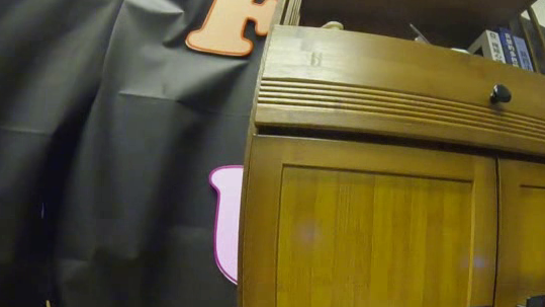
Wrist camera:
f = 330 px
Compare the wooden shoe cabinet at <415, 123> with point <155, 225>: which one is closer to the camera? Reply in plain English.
That's the wooden shoe cabinet at <415, 123>.
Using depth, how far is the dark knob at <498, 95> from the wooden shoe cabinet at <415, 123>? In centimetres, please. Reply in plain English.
roughly 11.6cm
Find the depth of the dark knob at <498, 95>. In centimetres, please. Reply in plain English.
It's 29.7cm away.
